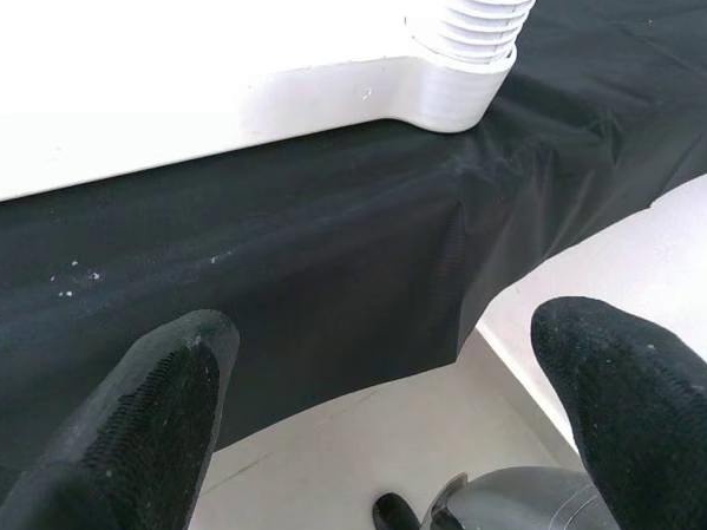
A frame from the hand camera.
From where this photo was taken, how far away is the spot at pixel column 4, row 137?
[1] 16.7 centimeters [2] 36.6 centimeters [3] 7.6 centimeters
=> 1
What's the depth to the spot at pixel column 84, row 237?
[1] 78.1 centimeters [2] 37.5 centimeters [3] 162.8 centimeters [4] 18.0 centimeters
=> 4
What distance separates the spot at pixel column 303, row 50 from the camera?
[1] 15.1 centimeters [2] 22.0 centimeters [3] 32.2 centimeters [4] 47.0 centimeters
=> 2
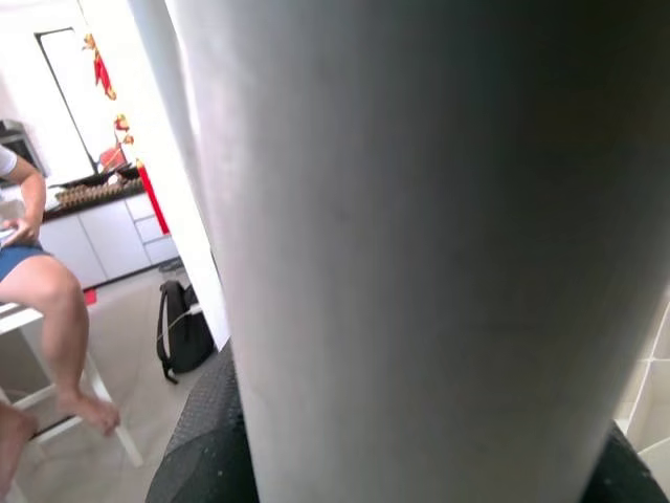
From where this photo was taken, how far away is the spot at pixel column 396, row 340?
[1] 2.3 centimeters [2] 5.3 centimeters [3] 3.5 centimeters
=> 2
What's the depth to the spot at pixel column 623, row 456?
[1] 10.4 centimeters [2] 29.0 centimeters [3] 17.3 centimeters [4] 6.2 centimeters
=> 4
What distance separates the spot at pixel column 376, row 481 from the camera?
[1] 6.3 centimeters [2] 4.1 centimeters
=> 1
